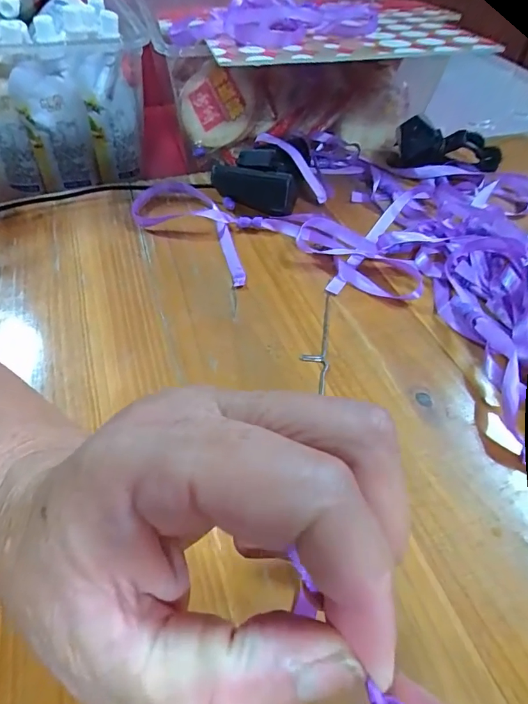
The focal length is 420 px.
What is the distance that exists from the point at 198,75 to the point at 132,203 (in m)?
0.161

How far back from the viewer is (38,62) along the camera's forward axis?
0.373 m

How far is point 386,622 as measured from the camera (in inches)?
3.21

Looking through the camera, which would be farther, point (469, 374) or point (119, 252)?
point (119, 252)

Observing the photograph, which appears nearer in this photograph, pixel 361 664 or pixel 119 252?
pixel 361 664

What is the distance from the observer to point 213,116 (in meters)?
0.421

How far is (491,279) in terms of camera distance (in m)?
0.288

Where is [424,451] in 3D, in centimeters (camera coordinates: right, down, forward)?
(8.3, 5.2, 21.9)

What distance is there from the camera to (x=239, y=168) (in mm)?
343

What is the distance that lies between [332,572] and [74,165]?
46.1 cm

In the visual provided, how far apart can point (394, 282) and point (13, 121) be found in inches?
14.25

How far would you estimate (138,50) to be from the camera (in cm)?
37.3

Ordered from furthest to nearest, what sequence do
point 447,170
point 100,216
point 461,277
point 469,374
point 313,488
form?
point 447,170, point 100,216, point 461,277, point 469,374, point 313,488

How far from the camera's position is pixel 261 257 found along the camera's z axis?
0.327 m

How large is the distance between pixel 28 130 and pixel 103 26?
114 mm

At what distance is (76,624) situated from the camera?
3.52 inches

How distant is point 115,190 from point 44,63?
127mm

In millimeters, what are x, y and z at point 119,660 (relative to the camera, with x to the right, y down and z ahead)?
(-29, 62, 85)

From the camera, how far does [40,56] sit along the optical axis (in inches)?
14.55

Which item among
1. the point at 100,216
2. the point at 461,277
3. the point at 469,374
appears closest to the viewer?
the point at 469,374

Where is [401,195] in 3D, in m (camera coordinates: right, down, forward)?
(0.121, -0.138, 0.373)

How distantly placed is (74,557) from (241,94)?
443mm

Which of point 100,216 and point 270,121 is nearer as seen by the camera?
point 100,216
